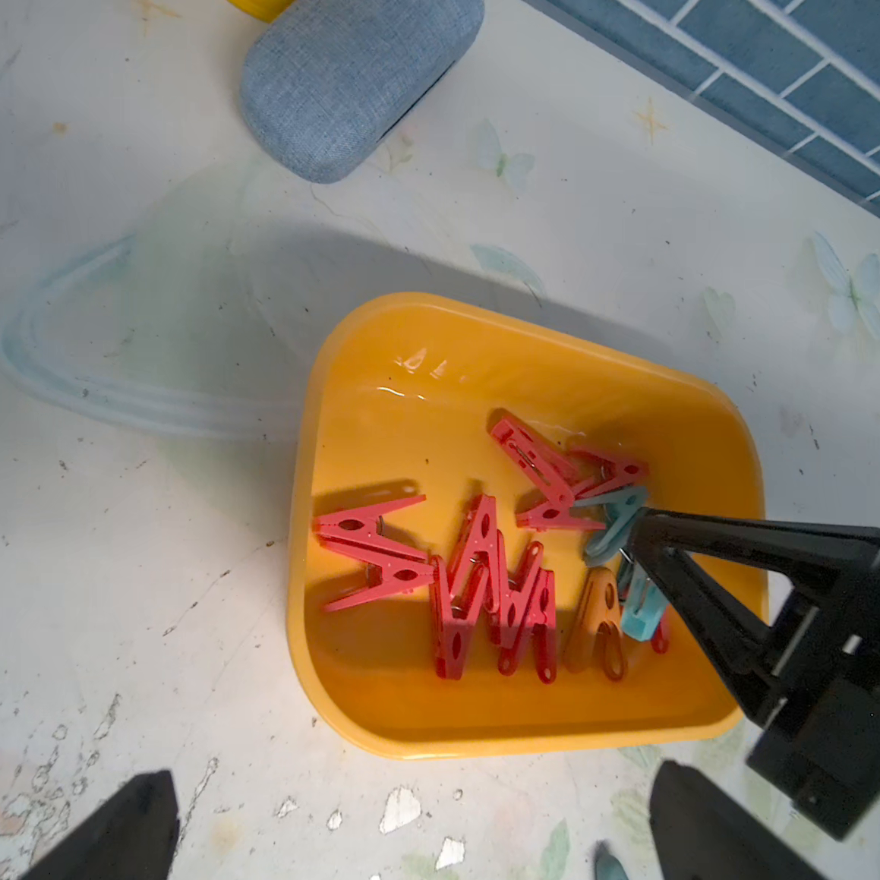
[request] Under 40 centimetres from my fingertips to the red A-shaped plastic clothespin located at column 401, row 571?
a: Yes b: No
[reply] a
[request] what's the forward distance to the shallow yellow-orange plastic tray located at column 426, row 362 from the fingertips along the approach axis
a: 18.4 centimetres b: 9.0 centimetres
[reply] a
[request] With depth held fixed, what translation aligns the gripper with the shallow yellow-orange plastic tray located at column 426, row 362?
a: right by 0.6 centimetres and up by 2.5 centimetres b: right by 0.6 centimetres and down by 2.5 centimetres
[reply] a
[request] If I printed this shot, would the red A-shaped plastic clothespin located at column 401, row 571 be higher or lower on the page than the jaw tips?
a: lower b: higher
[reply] b
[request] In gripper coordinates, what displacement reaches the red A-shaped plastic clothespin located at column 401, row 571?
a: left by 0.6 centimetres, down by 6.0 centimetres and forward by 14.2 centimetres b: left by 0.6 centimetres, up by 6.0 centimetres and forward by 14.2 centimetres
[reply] a
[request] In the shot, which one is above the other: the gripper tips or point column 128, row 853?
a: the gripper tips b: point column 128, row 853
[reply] a
